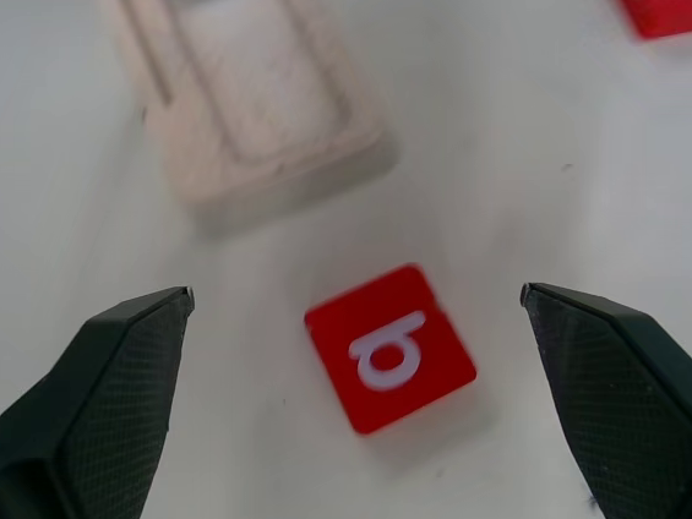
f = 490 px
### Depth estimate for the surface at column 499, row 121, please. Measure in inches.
5.9 inches

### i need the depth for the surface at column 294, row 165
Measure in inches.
5.4 inches

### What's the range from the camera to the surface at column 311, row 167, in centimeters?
14.1 centimeters

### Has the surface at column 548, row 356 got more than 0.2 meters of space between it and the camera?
Nope

